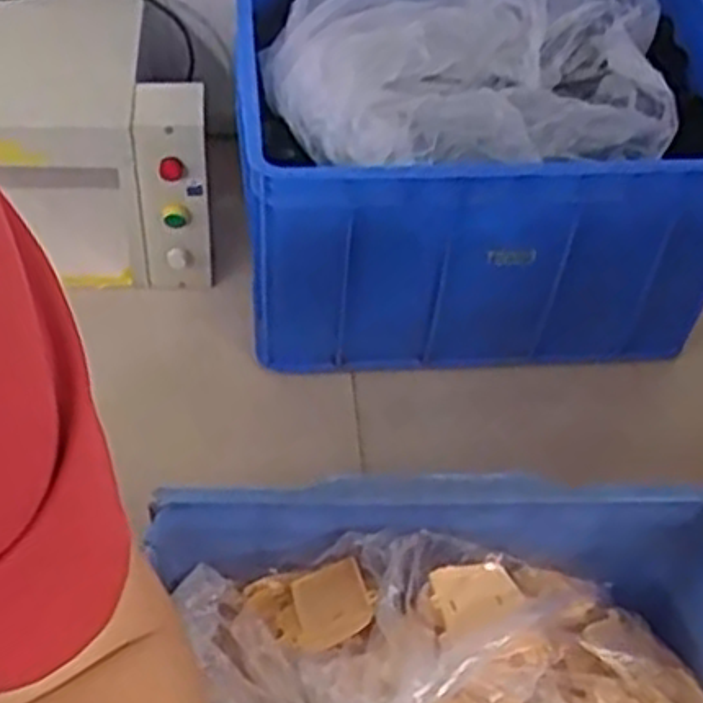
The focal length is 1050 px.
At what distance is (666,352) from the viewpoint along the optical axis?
1.396 m

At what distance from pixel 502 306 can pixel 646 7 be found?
1.281ft

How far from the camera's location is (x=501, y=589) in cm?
70.9

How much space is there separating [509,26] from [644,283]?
0.355m

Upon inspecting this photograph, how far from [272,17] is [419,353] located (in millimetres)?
466

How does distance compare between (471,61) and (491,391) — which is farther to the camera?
(491,391)

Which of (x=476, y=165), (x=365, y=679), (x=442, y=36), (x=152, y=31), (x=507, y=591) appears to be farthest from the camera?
(x=152, y=31)

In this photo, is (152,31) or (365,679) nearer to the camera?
(365,679)

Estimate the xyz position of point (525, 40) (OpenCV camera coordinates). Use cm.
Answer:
(21.0, -37.6, 129.9)

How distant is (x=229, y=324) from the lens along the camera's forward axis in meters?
1.439

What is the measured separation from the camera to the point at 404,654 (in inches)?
25.39

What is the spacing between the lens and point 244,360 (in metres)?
1.433

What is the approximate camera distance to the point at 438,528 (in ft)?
2.386

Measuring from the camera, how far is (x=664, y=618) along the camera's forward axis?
0.766 meters

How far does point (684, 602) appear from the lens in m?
0.756

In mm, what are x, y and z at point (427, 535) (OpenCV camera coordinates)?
(53, 127, 721)

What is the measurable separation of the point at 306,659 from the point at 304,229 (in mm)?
606

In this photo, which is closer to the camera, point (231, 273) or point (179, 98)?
point (179, 98)

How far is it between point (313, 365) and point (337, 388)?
56 millimetres

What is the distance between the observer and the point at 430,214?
3.827 ft

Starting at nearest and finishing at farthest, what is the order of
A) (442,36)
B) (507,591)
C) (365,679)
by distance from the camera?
(365,679), (507,591), (442,36)

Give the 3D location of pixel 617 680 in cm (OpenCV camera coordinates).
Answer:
(17.7, 21.9, 69.0)

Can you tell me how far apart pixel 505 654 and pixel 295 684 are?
0.137 metres
